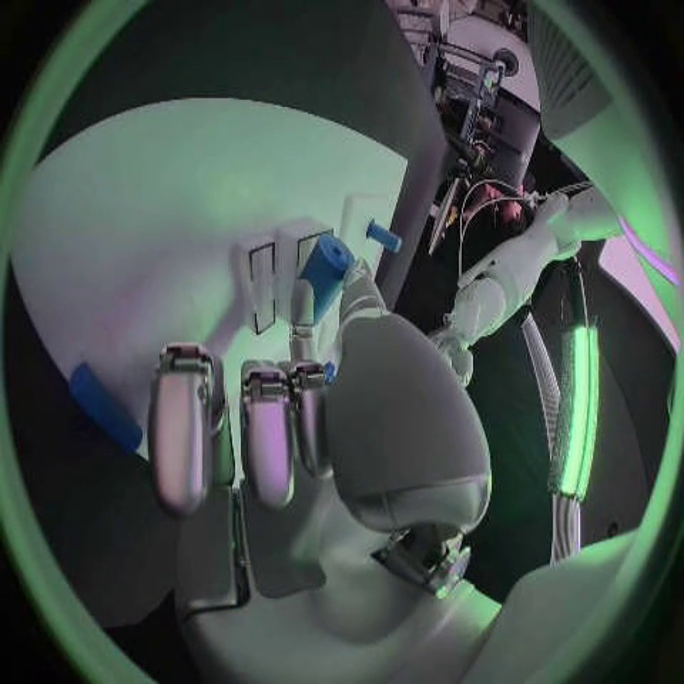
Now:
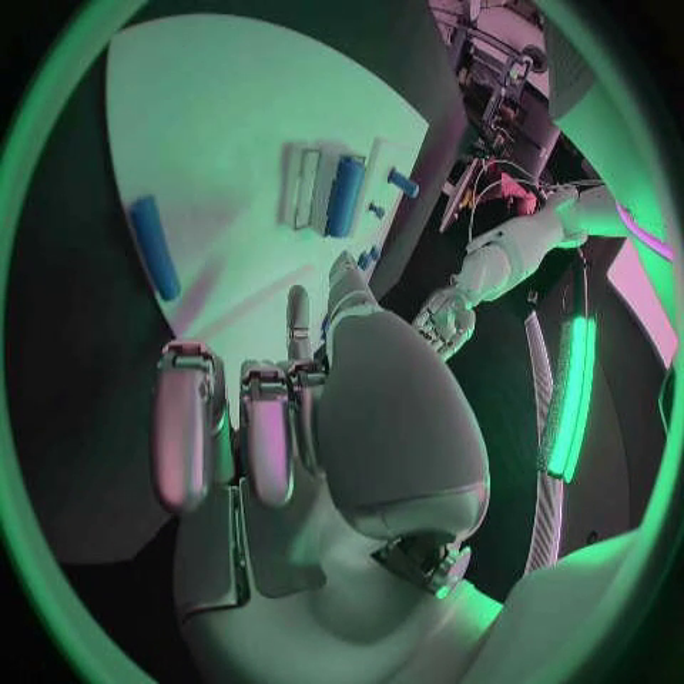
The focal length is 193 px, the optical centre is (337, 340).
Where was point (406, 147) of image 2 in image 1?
[385, 193]
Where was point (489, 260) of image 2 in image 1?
[483, 293]
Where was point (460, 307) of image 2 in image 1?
[457, 348]
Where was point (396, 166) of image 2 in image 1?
[375, 216]
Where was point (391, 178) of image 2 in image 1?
[370, 232]
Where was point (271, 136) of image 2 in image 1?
[210, 242]
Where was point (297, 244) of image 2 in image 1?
[267, 337]
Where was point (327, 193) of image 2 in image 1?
[290, 284]
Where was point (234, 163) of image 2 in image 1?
[171, 288]
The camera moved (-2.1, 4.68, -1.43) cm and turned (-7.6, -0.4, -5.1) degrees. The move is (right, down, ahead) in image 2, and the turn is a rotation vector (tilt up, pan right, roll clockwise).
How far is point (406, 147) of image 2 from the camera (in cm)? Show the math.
Same point in image 1: (385, 193)
Lens distortion: too large to triangulate
Depth: about 22.0 cm
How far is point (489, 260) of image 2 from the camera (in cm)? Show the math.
Same point in image 1: (483, 293)
Lens distortion: too large to triangulate
Depth: about 30.6 cm
